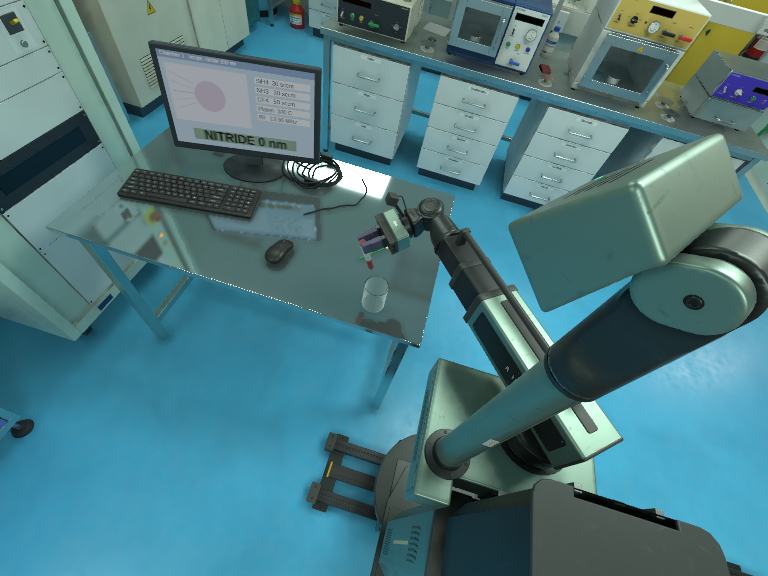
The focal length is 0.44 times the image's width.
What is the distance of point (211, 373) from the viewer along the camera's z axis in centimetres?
167.7

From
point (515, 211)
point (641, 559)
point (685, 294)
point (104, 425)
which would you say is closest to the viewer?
point (685, 294)

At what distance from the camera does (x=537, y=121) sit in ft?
7.474

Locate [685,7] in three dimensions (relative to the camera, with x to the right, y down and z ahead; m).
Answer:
(1.465, -1.363, 1.714)

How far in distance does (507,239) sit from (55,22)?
243.2 centimetres

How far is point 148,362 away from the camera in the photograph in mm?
1662

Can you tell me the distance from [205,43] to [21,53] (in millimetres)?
2416

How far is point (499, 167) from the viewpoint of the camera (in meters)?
3.029

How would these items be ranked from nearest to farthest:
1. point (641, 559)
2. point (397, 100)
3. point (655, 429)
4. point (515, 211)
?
point (641, 559) < point (655, 429) < point (397, 100) < point (515, 211)

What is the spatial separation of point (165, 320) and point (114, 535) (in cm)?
90.4

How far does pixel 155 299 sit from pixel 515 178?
7.895 feet

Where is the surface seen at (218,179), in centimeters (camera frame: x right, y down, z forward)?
(-60.7, -39.8, 129.4)

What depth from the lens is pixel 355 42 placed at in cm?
210.1

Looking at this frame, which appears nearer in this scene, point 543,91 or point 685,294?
point 685,294

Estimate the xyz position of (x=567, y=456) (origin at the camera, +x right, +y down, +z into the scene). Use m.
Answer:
(0.305, 0.280, 0.587)

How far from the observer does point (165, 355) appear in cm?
169.3

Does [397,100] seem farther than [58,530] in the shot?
Yes

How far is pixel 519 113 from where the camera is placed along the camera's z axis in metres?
3.650

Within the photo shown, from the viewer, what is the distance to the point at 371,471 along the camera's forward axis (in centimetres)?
153.9

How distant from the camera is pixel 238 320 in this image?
1.854m

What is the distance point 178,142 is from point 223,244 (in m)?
0.423

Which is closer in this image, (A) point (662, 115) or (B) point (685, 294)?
(B) point (685, 294)

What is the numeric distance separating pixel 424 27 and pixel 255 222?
1.996 m
